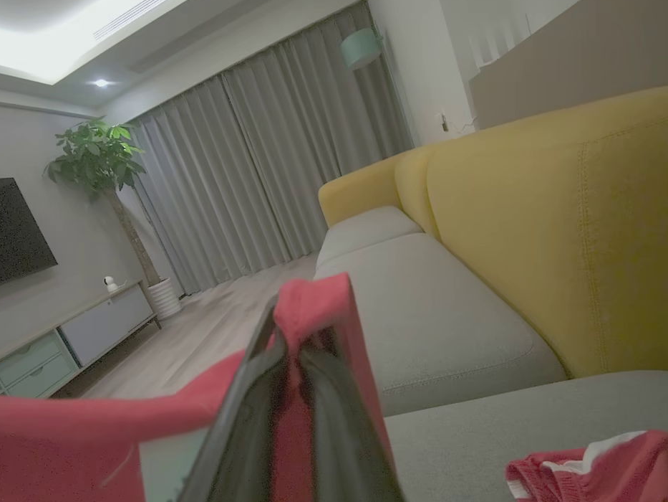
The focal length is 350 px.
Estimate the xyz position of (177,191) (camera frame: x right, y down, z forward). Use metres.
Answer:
(-1.772, -0.673, 3.857)

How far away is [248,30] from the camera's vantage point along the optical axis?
3.45m

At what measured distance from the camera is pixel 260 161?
375.0 cm

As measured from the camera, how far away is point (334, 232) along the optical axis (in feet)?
7.92

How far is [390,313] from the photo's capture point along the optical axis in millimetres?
880

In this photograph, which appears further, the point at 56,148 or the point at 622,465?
the point at 56,148

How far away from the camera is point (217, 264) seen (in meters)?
4.03

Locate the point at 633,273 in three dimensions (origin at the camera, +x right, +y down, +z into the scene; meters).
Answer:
(0.408, 0.032, 0.516)

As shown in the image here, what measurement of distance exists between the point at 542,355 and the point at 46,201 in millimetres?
3432

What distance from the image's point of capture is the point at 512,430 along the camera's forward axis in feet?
1.41

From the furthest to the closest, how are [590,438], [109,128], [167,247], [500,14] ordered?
[167,247] > [109,128] > [500,14] > [590,438]

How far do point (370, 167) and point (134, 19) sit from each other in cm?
224.6

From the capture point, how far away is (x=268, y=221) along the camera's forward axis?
388.6cm

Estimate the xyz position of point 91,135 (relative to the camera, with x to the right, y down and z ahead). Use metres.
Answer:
(-2.175, -1.043, 2.977)

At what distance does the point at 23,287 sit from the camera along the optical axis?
2.23m

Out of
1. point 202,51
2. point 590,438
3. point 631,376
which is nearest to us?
point 590,438

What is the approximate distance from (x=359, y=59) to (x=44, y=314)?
3.15m

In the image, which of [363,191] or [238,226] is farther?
[238,226]

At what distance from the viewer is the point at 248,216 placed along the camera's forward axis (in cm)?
388.7

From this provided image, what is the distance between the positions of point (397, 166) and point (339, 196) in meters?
0.55

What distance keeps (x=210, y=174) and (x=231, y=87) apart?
2.970 feet

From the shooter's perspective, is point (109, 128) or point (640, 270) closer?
point (640, 270)

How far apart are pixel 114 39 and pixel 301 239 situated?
244.2 cm
